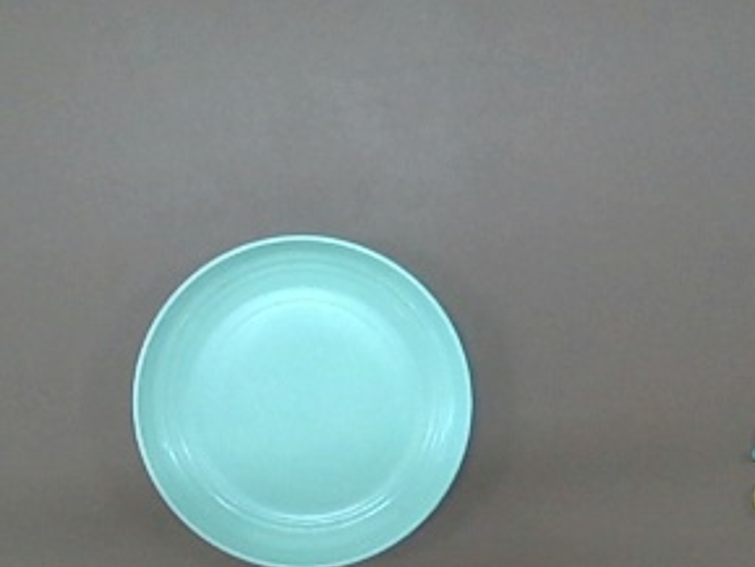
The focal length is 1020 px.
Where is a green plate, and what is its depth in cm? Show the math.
Location: (299, 377)
Edge pixels: (184, 285), (421, 521)
Apparent span = sqrt((421 - 184)^2 + (521 - 285)^2) = 334 px
Physical span ≈ 19.7 cm
Distance from the camera = focal length * physical span / apparent span = 1020 * 19.7 / 334 = 60.2 cm
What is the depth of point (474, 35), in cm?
60.2
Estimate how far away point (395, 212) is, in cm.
61.0
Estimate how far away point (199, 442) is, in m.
0.611
